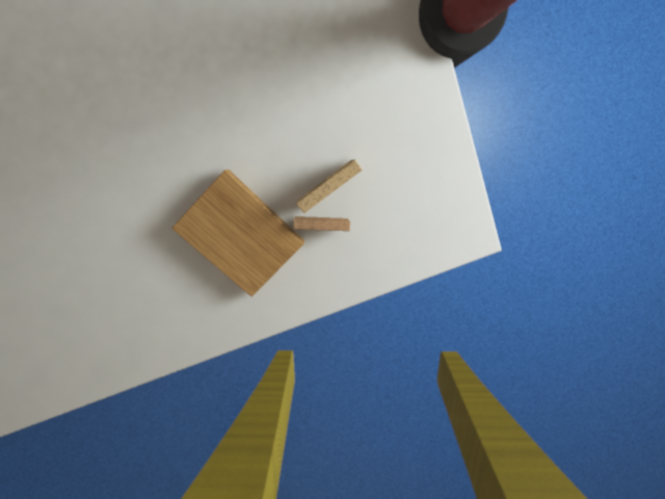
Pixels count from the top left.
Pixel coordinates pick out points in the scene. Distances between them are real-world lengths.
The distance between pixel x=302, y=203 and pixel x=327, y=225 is 39 millimetres.
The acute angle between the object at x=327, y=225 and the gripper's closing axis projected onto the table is 3 deg.
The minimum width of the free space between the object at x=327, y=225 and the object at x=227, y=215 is 6 millimetres.
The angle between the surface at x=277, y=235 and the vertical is 90 deg.
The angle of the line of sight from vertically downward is 14 deg.
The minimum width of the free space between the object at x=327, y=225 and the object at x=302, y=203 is 9 millimetres.
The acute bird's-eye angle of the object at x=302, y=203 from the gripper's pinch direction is 36 deg.
